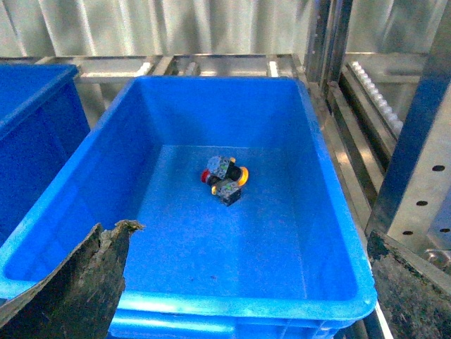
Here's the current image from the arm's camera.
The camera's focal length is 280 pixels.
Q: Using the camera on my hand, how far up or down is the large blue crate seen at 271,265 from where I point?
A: Down by 270 millimetres
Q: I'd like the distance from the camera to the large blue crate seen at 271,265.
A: 432 millimetres
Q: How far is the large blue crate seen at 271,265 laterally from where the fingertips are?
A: Right by 62 millimetres
